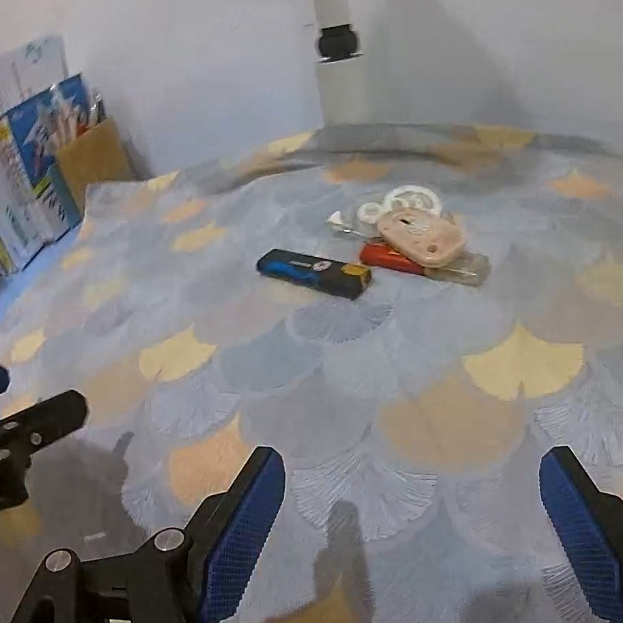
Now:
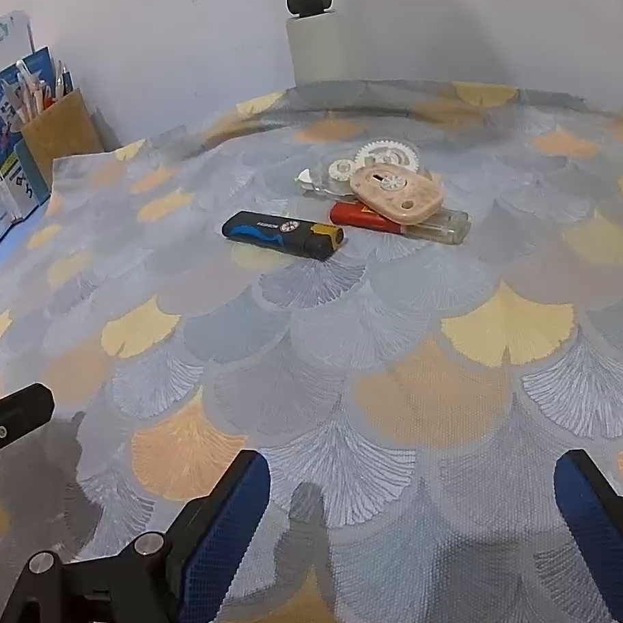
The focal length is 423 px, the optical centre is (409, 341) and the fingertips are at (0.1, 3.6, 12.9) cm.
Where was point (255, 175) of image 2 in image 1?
[287, 214]
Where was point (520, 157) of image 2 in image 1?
[537, 200]
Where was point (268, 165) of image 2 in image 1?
[299, 204]
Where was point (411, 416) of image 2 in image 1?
[432, 443]
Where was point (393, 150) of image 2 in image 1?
[419, 194]
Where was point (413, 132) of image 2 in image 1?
[436, 175]
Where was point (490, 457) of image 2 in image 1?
[504, 481]
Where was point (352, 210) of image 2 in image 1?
[380, 251]
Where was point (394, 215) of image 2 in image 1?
[419, 258]
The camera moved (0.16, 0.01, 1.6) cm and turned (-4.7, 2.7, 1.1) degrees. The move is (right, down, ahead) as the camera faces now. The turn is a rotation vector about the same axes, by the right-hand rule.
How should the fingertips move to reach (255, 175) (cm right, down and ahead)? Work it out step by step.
Match in image 1: (287, 214)
Lens distortion: too large to triangulate
Depth by eye ~ 26.6 cm
Right of the camera ~ -10.8 cm
Down from the camera ~ -11.6 cm
From the fingertips = (right, down, depth) - fingertips = (-10.8, -11.6, 26.6) - (0.1, 3.6, 12.9) = (-10.9, -15.2, 13.7) cm
Would closing now pinch that exact spot? no
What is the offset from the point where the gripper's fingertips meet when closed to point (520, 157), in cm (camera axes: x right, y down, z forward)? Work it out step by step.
Match in image 1: (537, 200)
Lens distortion: too large to triangulate
Depth by eye ~ 27.8 cm
Right of the camera ~ 8.0 cm
Down from the camera ~ -13.4 cm
From the fingertips = (right, down, depth) - fingertips = (8.0, -13.4, 27.8) - (0.1, 3.6, 12.9) = (7.9, -17.0, 14.9) cm
Would closing now pinch that exact spot? no
